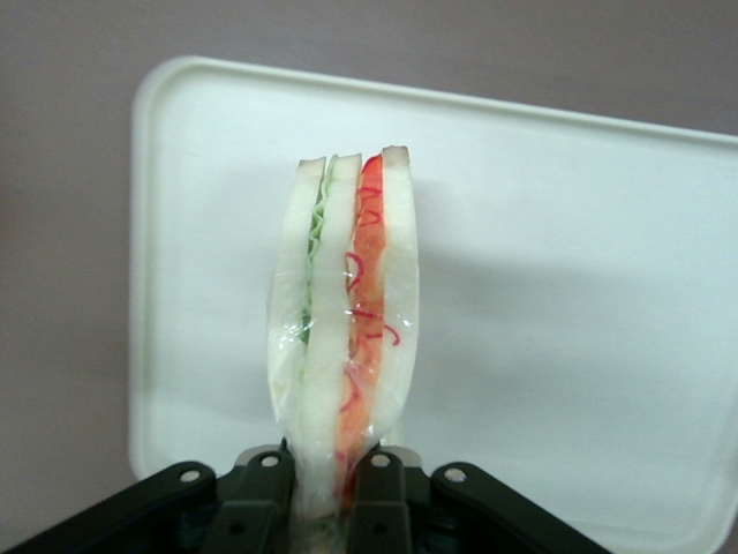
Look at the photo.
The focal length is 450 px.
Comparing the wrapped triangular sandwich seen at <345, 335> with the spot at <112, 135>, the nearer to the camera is the wrapped triangular sandwich seen at <345, 335>.
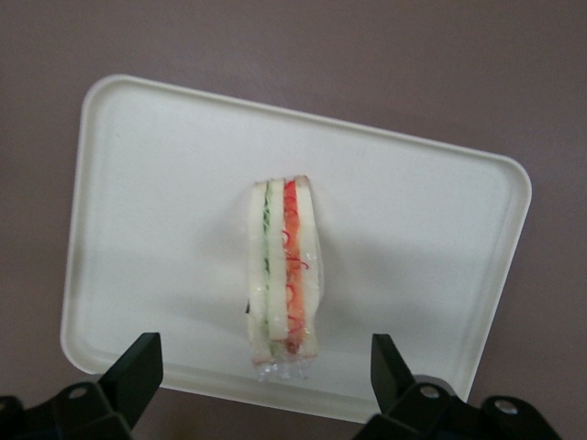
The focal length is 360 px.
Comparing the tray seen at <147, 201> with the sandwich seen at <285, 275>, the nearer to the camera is the sandwich.
